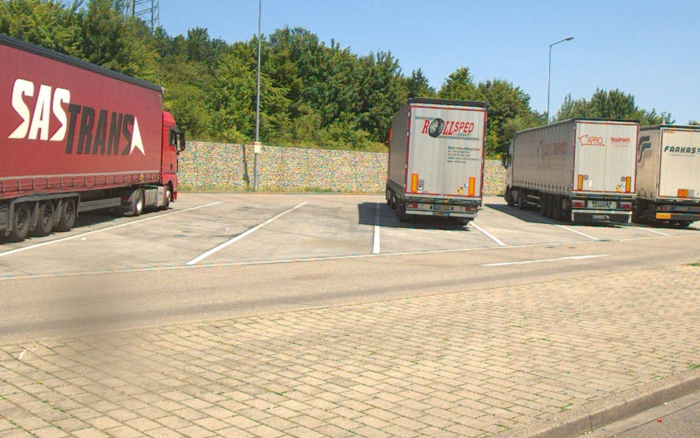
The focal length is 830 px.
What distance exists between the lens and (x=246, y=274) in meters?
14.0

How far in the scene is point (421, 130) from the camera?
26435 mm

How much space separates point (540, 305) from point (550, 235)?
1662cm

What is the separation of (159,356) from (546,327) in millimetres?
3865

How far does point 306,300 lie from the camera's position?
1064 cm

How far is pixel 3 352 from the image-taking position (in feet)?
21.7

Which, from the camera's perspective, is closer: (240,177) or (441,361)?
(441,361)

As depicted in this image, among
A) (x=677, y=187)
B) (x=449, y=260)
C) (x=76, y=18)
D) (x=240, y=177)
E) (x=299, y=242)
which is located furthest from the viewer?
(x=240, y=177)

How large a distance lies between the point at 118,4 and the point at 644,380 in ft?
150

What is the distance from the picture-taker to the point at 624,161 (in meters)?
31.5

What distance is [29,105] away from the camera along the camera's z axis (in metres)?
17.8

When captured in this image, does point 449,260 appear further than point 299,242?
No

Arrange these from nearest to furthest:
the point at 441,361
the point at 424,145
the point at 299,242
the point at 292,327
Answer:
the point at 441,361, the point at 292,327, the point at 299,242, the point at 424,145

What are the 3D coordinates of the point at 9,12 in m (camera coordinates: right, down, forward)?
(-17.97, -10.42, 44.48)

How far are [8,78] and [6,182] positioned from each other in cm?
198

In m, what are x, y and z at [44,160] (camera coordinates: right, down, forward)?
(-6.79, -1.25, 18.81)

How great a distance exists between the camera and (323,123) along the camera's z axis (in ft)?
187

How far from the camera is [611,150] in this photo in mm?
31551

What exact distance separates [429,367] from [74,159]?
1604cm

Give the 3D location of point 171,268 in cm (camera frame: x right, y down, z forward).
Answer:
(-317, 84, 1501)

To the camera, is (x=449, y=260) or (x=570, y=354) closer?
(x=570, y=354)

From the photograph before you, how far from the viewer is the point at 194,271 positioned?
47.8ft

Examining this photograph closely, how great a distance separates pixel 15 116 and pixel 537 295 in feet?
38.4
